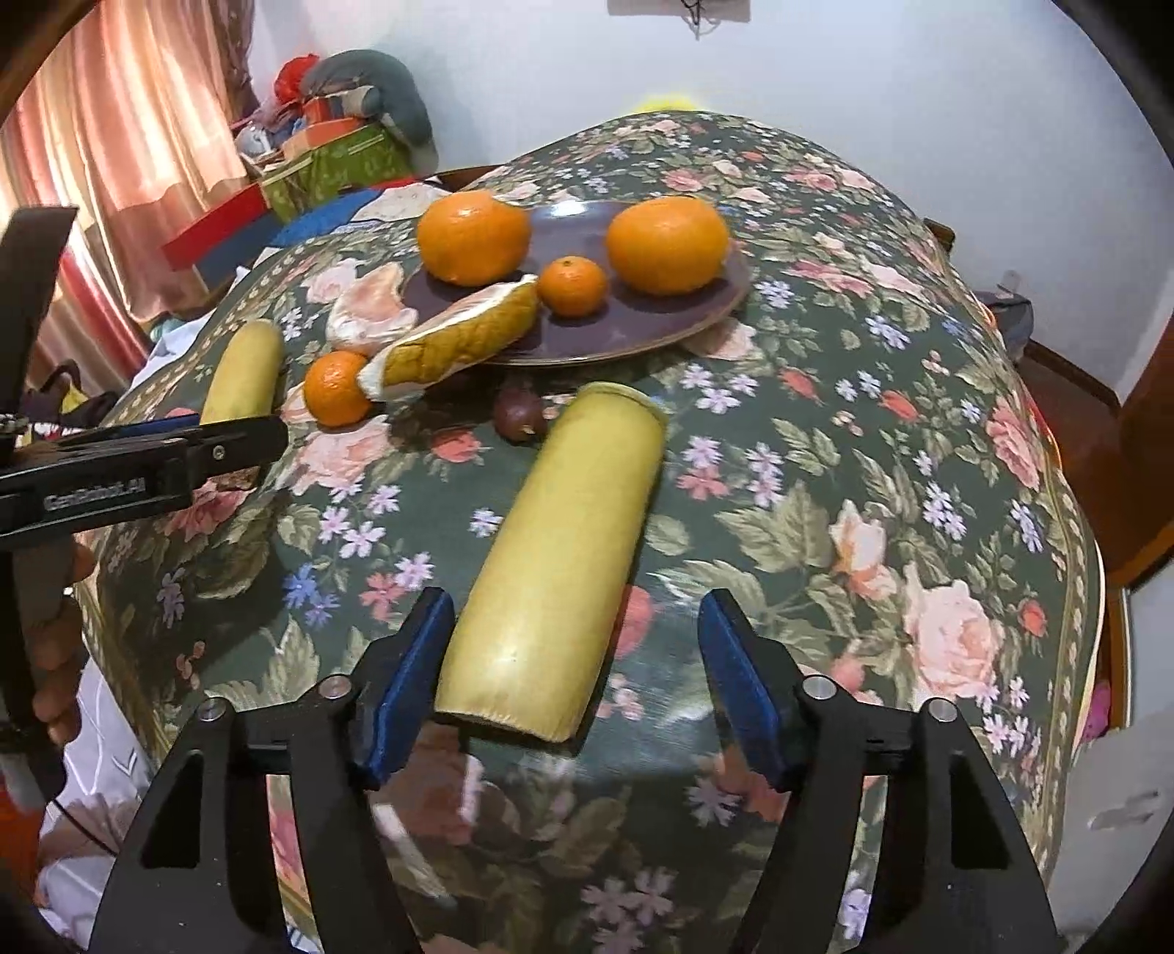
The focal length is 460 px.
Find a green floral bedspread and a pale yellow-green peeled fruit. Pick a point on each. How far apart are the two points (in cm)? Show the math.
Green floral bedspread: pixel (862, 472), depth ≈ 15.1 cm
Pale yellow-green peeled fruit: pixel (527, 647), depth ≈ 9.6 cm
Offset across the image ≈ 12.9 cm
Depth offset = 15.1 − 9.6 = 5.5 cm
Distance = √(offset across the image² + depth offset²) = √(12.9² + 5.5²) = 14.0 cm
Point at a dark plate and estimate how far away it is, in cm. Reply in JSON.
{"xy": [633, 323], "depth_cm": 20.7}
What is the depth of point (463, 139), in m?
1.262
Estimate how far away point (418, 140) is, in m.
1.228
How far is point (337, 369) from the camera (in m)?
0.175
